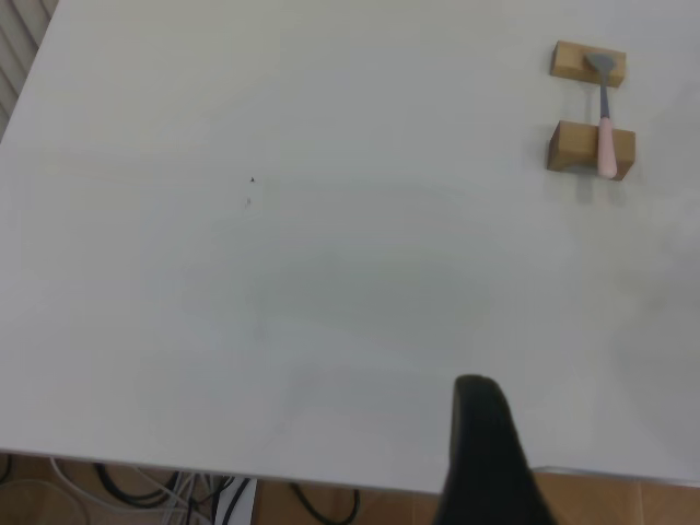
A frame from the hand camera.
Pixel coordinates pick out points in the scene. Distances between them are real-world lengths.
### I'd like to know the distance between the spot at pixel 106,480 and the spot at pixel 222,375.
~0.932m

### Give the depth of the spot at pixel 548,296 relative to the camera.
I'd say 0.512m.

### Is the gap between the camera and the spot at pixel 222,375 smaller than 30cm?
No

